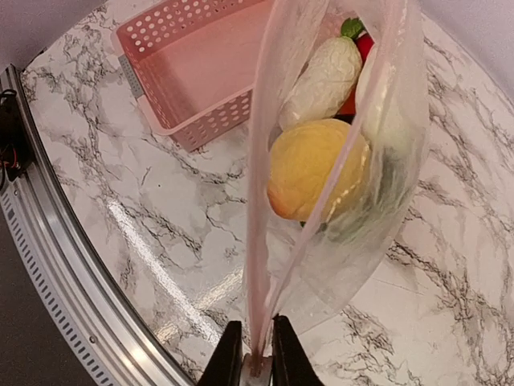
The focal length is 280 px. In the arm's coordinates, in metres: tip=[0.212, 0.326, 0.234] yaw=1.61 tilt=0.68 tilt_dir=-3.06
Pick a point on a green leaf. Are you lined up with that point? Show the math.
Green leaf: at (352, 27)
Where the gripper would land if lowered vertically: (258, 279)
Offset right in the image ≈ 0.102 m
Offset up in the image ≈ 0.242 m
Image right, in the arm's axes = (cos(yaw), sin(yaw)) = (cos(1.61), sin(1.61)) = (-0.039, 0.999)
Image up, in the arm's axes = (-sin(yaw), cos(yaw)) = (-0.999, -0.039)
Move = offset right · image right + offset up · image up = 0.102 · (-0.039, 0.999) + 0.242 · (-0.999, -0.039) = (-0.246, 0.092) m
Goal = tip + move = (0.212, 0.326) + (-0.246, 0.092) = (-0.034, 0.418) m
Distance to move = √((-0.246)² + 0.092²) = 0.263 m
Lined up (within 0.02 m)? 0.263 ≥ 0.02, so no
